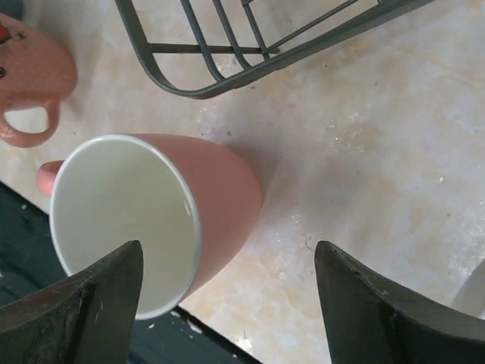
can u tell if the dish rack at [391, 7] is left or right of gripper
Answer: Right, judging by the image.
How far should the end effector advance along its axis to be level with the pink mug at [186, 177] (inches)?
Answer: About 0.7 in, forward only.
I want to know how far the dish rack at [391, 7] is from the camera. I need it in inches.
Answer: It's 5.2 in away.
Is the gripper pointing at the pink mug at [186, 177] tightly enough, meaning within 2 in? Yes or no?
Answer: Yes.
